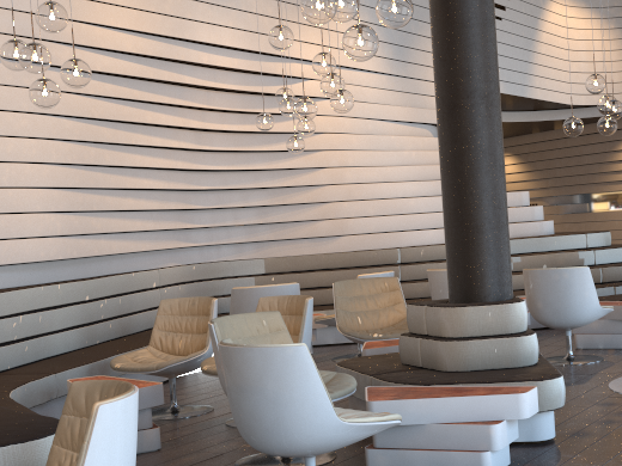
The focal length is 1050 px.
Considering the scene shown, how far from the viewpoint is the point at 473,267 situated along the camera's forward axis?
5.90m

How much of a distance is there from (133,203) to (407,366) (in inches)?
150

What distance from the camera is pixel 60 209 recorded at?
26.6 ft

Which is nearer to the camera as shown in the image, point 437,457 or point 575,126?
point 437,457

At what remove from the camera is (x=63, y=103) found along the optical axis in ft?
26.8

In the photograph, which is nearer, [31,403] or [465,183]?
[465,183]

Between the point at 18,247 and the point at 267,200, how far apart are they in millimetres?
3581

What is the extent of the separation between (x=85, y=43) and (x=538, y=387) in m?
4.75

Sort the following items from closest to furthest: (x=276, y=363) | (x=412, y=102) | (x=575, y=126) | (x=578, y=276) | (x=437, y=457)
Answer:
(x=276, y=363) → (x=437, y=457) → (x=578, y=276) → (x=575, y=126) → (x=412, y=102)

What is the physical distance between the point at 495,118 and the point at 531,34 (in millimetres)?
10350

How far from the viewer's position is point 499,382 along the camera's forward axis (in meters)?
5.31

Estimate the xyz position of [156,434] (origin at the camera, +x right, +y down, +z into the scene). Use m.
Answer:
(-0.87, 1.14, 6.05)

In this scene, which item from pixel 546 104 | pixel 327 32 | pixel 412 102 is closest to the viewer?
pixel 327 32

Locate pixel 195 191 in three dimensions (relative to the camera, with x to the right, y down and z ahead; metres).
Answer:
(-1.09, -0.39, 10.25)

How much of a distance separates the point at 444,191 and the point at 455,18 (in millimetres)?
974

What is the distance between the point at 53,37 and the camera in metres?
8.04

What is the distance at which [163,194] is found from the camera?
9.68 m

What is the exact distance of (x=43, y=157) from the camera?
26.1 ft

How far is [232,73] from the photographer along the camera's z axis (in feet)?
32.7

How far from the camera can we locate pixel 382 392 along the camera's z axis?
518cm

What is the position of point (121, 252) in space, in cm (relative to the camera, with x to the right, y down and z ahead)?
(-158, 17, 906)

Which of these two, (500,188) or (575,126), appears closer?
(500,188)

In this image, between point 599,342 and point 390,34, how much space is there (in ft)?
16.3
